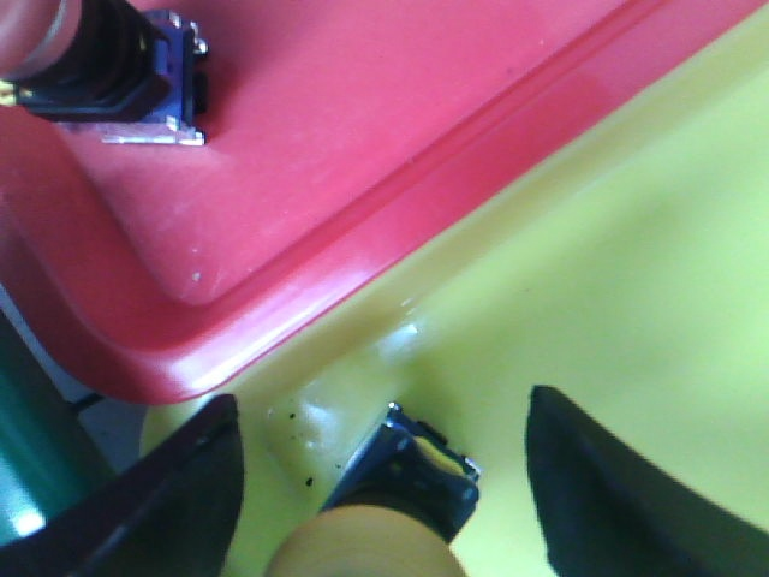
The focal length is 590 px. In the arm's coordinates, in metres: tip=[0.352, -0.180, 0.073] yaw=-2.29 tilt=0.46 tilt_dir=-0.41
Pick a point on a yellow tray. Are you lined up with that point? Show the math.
Yellow tray: at (601, 265)
Going straight down, the gripper lands at: (416, 399)
Gap right in the picture ≈ 0.052 m
Gap up in the picture ≈ 0.036 m
Picture right, in the arm's axes = (cos(yaw), sin(yaw)) = (cos(-2.29), sin(-2.29)) = (-0.659, -0.752)
Picture up, in the arm's axes = (-sin(yaw), cos(yaw)) = (0.752, -0.659)
Move = gap right * picture right + gap up * picture up = 0.052 * (-0.659, -0.752) + 0.036 * (0.752, -0.659) = (-0.007, -0.063) m
New position = tip + move = (0.352, -0.180) + (-0.007, -0.063) = (0.345, -0.243) m
Distance to move = sqrt((-0.007)^2 + (-0.063)^2) = 0.063 m
Lined up (within 0.02 m)? 0.063 >= 0.02, so no
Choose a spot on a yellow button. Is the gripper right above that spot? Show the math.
Yellow button: at (379, 535)
Going straight down, the gripper lands at: (416, 399)
Gap right in the picture ≈ -0.001 m
Gap up in the picture ≈ -0.013 m
Picture right, in the arm's axes = (cos(yaw), sin(yaw)) = (cos(-2.29), sin(-2.29)) = (-0.659, -0.752)
Picture up, in the arm's axes = (-sin(yaw), cos(yaw)) = (0.752, -0.659)
Move = gap right * picture right + gap up * picture up = -0.001 * (-0.659, -0.752) + (-0.013) * (0.752, -0.659) = (-0.009, 0.009) m
New position = tip + move = (0.352, -0.180) + (-0.009, 0.009) = (0.343, -0.171) m
Distance to move = sqrt((-0.009)^2 + 0.009^2) = 0.013 m
Lined up (within 0.02 m)? 0.013 < 0.02, so yes
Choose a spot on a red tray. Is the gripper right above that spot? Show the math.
Red tray: at (361, 144)
Going straight down, the gripper lands at: (416, 399)
Gap right in the picture ≈ -0.014 m
Gap up in the picture ≈ 0.074 m
Picture right, in the arm's axes = (cos(yaw), sin(yaw)) = (cos(-2.29), sin(-2.29)) = (-0.659, -0.752)
Picture up, in the arm's axes = (-sin(yaw), cos(yaw)) = (0.752, -0.659)
Move = gap right * picture right + gap up * picture up = -0.014 * (-0.659, -0.752) + 0.074 * (0.752, -0.659) = (0.065, -0.038) m
New position = tip + move = (0.352, -0.180) + (0.065, -0.038) = (0.417, -0.218) m
Distance to move = sqrt(0.065^2 + (-0.038)^2) = 0.075 m
Lined up (within 0.02 m)? 0.075 >= 0.02, so no
